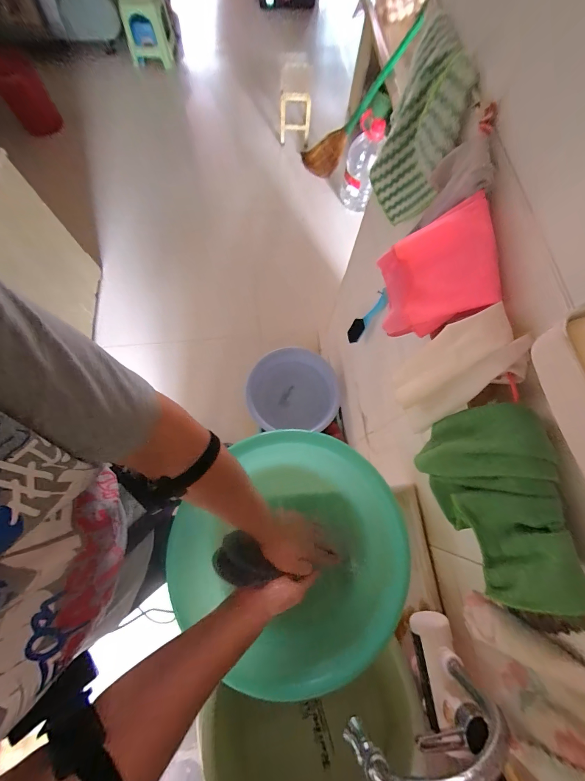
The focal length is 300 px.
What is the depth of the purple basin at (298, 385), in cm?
117.0
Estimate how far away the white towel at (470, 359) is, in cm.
34.6
